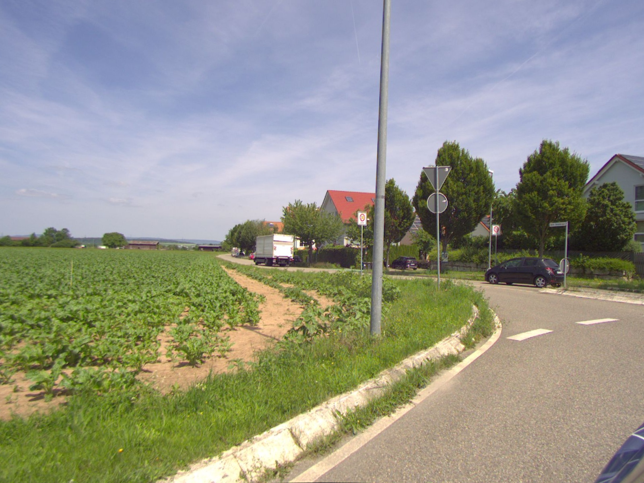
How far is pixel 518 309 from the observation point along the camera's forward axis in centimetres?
999

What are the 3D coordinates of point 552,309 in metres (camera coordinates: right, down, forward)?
(5.95, 1.69, 10.30)

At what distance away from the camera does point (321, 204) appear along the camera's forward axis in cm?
4869

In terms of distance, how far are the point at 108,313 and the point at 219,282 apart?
9.09 meters

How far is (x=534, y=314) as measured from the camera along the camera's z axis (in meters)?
9.34

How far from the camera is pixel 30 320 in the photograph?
786 centimetres

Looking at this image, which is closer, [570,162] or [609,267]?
[570,162]

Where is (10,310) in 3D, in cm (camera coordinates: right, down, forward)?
(-783, 166, 1010)

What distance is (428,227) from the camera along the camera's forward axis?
1202 inches

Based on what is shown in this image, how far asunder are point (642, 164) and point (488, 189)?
14.6 m

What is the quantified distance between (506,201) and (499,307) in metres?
25.6

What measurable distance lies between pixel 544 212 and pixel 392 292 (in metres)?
15.9

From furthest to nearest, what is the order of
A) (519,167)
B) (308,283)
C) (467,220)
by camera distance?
(467,220) > (519,167) > (308,283)

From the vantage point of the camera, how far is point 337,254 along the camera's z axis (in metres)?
53.1

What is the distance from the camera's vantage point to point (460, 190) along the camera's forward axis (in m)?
28.4

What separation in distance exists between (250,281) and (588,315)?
19.7 m

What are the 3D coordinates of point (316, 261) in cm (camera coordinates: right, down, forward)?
(-74, 288, 5966)

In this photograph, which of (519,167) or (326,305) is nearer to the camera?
(326,305)

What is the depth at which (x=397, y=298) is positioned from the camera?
1240 cm

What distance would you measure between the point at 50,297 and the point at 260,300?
6873 mm

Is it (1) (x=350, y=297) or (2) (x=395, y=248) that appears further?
(2) (x=395, y=248)

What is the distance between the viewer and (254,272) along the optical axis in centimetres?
3455

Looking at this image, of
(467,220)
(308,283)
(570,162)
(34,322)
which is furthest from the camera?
(467,220)
